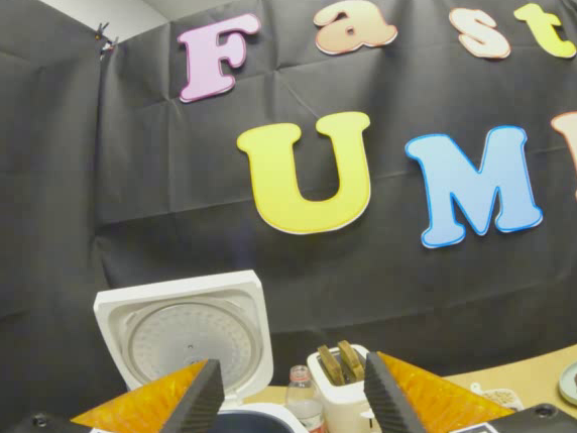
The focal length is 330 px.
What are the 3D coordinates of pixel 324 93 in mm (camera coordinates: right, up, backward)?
(100, 390, -835)

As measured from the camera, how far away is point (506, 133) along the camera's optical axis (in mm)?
724

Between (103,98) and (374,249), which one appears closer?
(374,249)

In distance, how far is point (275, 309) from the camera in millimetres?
831

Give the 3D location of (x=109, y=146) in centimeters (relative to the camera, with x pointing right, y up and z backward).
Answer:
(-60.1, 26.6, -93.9)

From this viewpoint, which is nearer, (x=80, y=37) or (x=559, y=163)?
(x=559, y=163)

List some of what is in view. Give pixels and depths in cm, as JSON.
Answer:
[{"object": "white toaster", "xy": [344, 403], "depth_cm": 43.9}, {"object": "wooden table", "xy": [531, 377], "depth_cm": 50.9}]

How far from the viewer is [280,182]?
0.836 meters

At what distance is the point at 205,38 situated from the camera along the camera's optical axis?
0.936 meters

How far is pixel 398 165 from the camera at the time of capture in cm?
79.3

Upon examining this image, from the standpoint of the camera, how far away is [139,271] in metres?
0.887

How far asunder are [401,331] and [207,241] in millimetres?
598

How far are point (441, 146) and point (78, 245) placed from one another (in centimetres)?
108.2

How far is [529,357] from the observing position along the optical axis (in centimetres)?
66.9

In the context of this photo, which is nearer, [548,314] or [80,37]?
[548,314]

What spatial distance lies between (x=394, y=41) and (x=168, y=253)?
983 millimetres

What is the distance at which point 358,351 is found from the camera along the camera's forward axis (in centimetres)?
59.8

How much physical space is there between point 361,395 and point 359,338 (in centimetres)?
35.3
